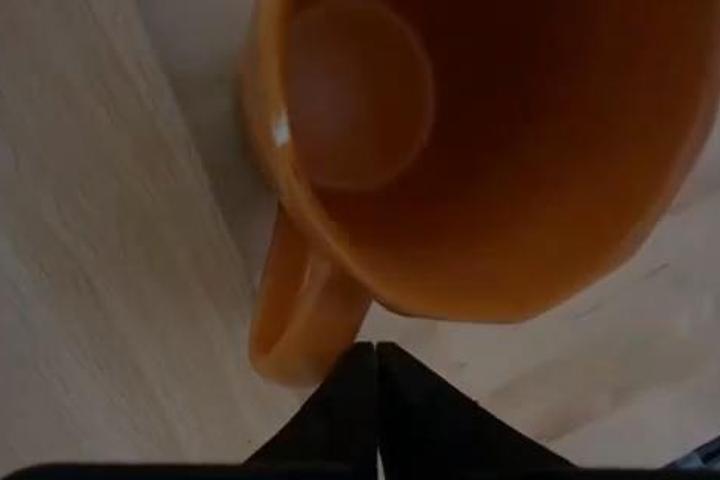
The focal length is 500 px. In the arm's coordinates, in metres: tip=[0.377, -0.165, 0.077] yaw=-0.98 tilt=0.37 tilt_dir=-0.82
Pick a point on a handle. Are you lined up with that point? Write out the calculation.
Handle: at (313, 300)
Where the gripper would land: (313, 311)
Error right in the image ~ -0.014 m
Error up in the image ~ 0.018 m
Image right, in the arm's axes = (cos(yaw), sin(yaw)) = (cos(-0.98), sin(-0.98)) = (0.557, -0.830)
Image up, in the arm's axes = (-sin(yaw), cos(yaw)) = (0.830, 0.557)
Move = error right * image right + error up * image up = -0.014 * (0.557, -0.830) + 0.018 * (0.830, 0.557) = (0.007, 0.022) m
New position = tip + move = (0.377, -0.165) + (0.007, 0.022) = (0.384, -0.143) m
Length of the move = sqrt(0.007**2 + 0.022**2) = 0.023 m
Lined up (within 0.02 m)? 0.023 >= 0.02, so no
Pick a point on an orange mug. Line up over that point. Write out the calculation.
Orange mug: at (480, 130)
Where the gripper would land: (313, 311)
Error right in the image ~ 0.051 m
Error up in the image ~ 0.050 m
Image right, in the arm's axes = (cos(yaw), sin(yaw)) = (cos(-0.98), sin(-0.98)) = (0.557, -0.830)
Image up, in the arm's axes = (-sin(yaw), cos(yaw)) = (0.830, 0.557)
Move = error right * image right + error up * image up = 0.051 * (0.557, -0.830) + 0.050 * (0.830, 0.557) = (0.070, -0.014) m
New position = tip + move = (0.377, -0.165) + (0.070, -0.014) = (0.447, -0.179) m
Length of the move = sqrt(0.070**2 + (-0.014)**2) = 0.071 m
Lined up to begin with (within 0.02 m)? 0.071 >= 0.02, so no
